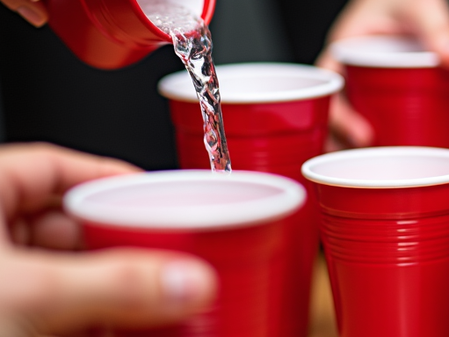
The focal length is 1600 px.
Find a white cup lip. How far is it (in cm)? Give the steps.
Position in the image: (184, 212)
Edges: (63, 205), (305, 200)
Apparent size = sqrt((305 - 63)^2 + (205 - 200)^2) = 242 px
Real size: about 9.0 cm
Distance from the camera = focal length * real size / apparent size = 1600 * 9.0 / 242 = 59.5 cm
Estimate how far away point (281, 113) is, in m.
0.772
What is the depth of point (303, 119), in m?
0.780
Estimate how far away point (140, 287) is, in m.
0.569
